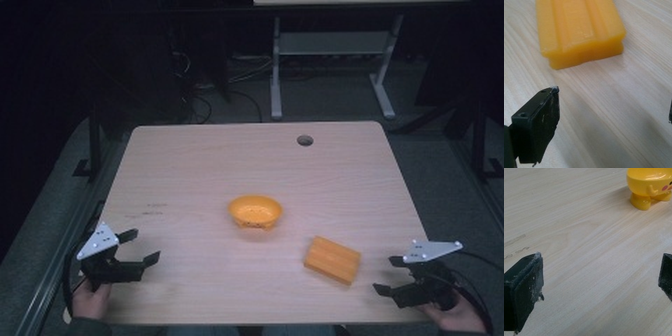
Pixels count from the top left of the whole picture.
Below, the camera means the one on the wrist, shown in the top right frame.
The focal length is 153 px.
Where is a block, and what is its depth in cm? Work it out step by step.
Position in the image: (579, 29)
Endpoints: (538, 35), (625, 29)
Size in the image = √((625 − 538)² + (35 − 29)²) = 87 px
Physical size ≈ 7.1 cm
Depth = focal length × physical size / size in the image = 153 × 7.1 / 87 = 12.5 cm
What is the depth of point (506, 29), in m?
0.18
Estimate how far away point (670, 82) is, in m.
0.13
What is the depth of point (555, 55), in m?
0.12
